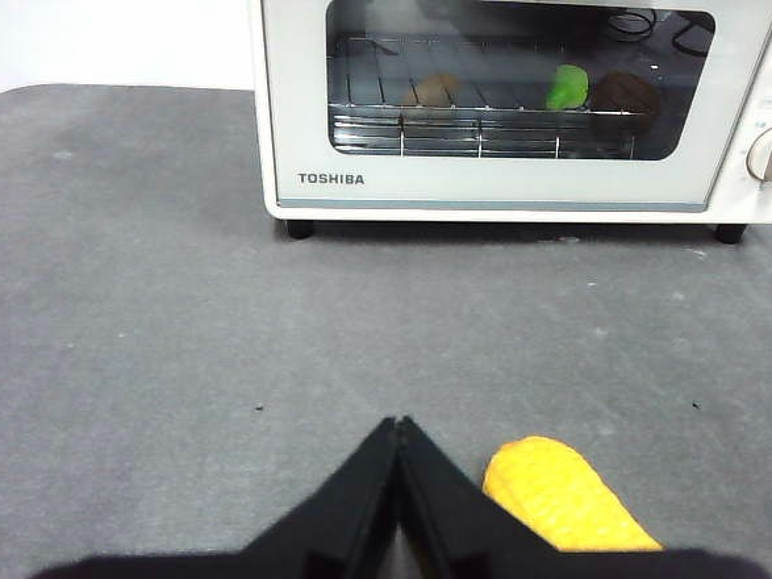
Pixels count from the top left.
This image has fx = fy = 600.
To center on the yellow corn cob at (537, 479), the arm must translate right.
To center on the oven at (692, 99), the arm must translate right.
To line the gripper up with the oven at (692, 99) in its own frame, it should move 18.2 centimeters right and 6.7 centimeters up.
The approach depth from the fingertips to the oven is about 29.1 centimeters.
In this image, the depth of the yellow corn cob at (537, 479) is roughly 21.6 centimeters.
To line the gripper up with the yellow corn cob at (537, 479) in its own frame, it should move 5.0 centimeters right and 6.0 centimeters down.
